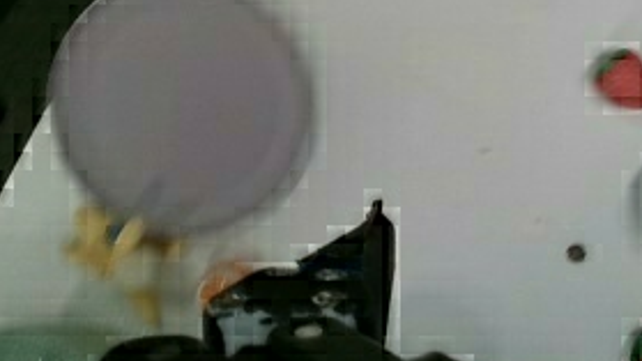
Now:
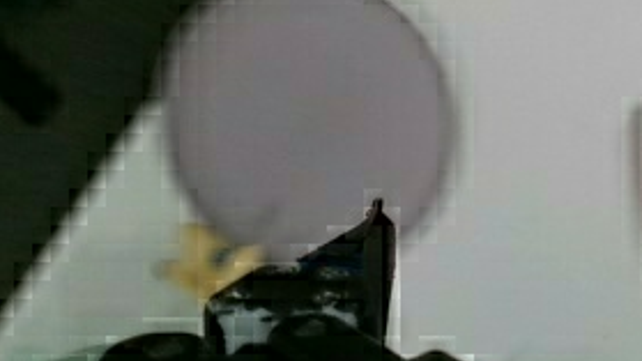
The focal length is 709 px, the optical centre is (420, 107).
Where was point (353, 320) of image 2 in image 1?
on the gripper
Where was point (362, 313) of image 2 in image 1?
on the gripper
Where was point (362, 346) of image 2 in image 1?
on the gripper
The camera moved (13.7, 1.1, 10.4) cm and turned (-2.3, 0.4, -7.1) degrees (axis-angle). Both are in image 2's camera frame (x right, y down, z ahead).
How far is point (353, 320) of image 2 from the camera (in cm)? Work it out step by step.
Match in image 1: it moves with the camera, so can't triangulate
Estimated depth ≈ 10.9 cm
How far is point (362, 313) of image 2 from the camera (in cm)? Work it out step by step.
Match in image 1: it moves with the camera, so can't triangulate
Estimated depth ≈ 11.1 cm
